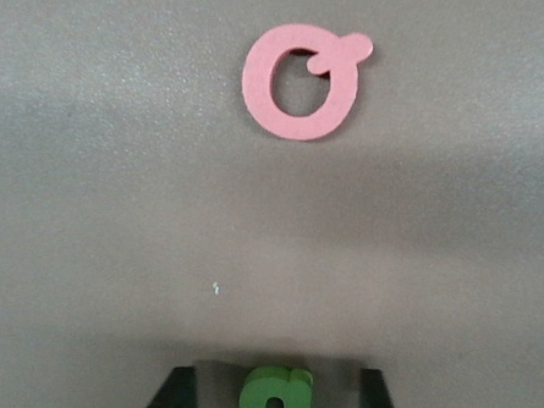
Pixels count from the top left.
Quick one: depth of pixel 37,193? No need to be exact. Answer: 0.16 m
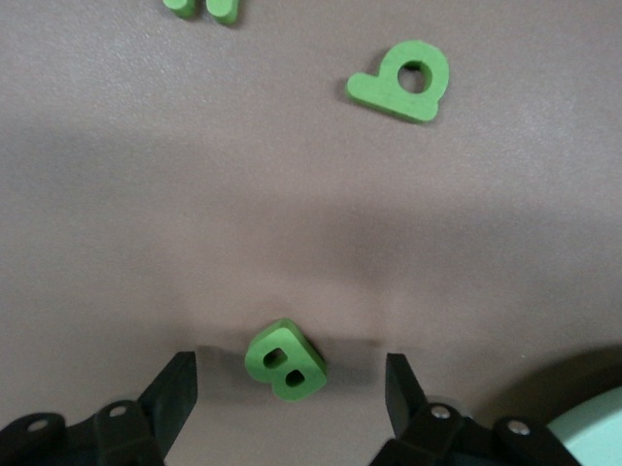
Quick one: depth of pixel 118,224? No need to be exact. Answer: 0.14 m
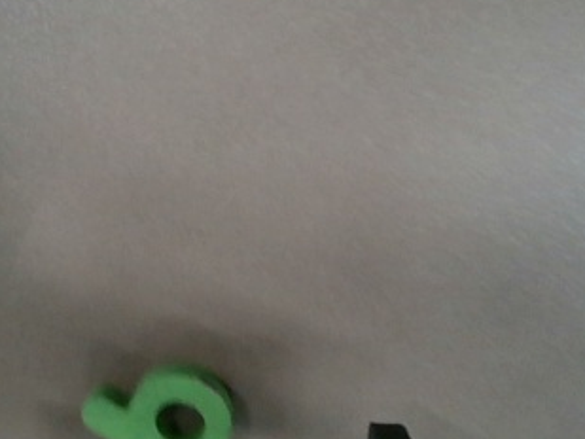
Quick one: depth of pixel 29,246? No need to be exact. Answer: 0.17 m
